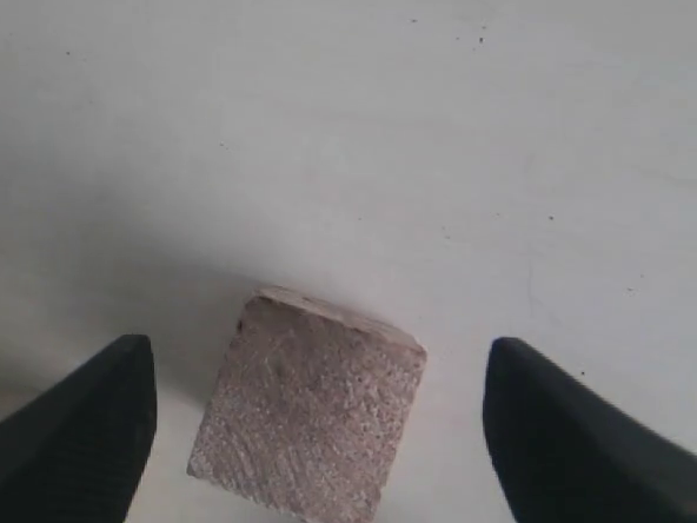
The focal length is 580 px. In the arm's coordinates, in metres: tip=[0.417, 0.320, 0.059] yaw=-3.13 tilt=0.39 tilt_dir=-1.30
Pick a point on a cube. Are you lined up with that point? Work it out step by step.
Cube: at (300, 431)
Spot straight below the gripper: (324, 349)
Error right in the image ≈ -0.005 m
Error up in the image ≈ -0.020 m
Image right, in the arm's axes = (cos(yaw), sin(yaw)) = (cos(-3.13), sin(-3.13)) = (-1.000, -0.012)
Image up, in the arm's axes = (-sin(yaw), cos(yaw)) = (0.012, -1.000)
Move = error right × image right + error up × image up = -0.005 × (-1.000, -0.012) + (-0.020) × (0.012, -1.000) = (0.005, 0.020) m
Goal = tip + move = (0.417, 0.320) + (0.005, 0.020) = (0.422, 0.340) m
Distance to move = √(0.005² + 0.020²) = 0.021 m
Lined up (within 0.02 m)? 0.021 ≥ 0.02, so no
